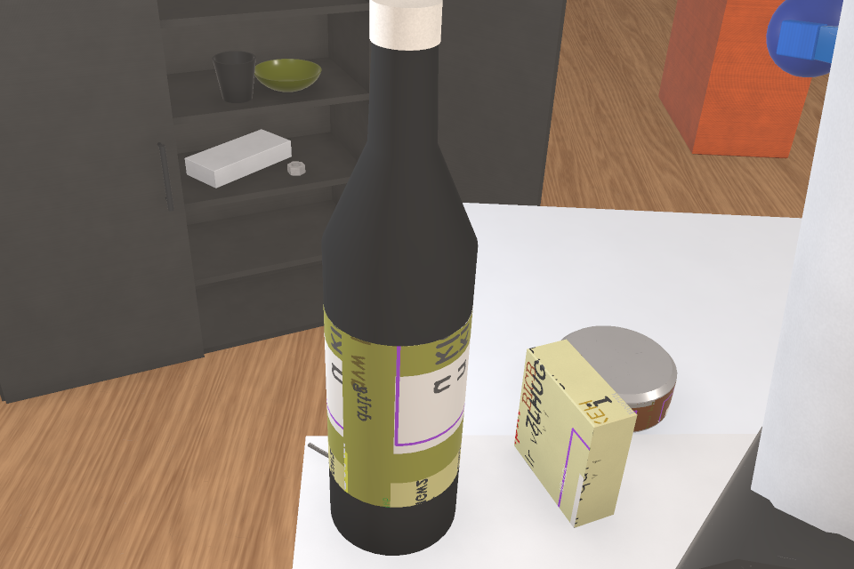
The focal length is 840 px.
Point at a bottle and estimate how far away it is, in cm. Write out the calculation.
Position in the image: (398, 304)
Edge pixels: (323, 277), (474, 277)
Size in the image = 474 − 323 = 151 px
Real size ≈ 7.2 cm
Distance = focal length × real size / size in the image = 840 × 7.2 / 151 = 40.1 cm
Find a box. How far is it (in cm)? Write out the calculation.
Position in the image: (573, 431)
Edge pixels: (525, 360), (619, 490)
Size in the image = √((619 − 525)² + (490 − 360)²) = 160 px
Real size ≈ 9.4 cm
Distance = focal length × real size / size in the image = 840 × 9.4 / 160 = 49.4 cm
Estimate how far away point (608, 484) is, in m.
0.489
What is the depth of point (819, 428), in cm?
22.1
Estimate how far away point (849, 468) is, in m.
0.216
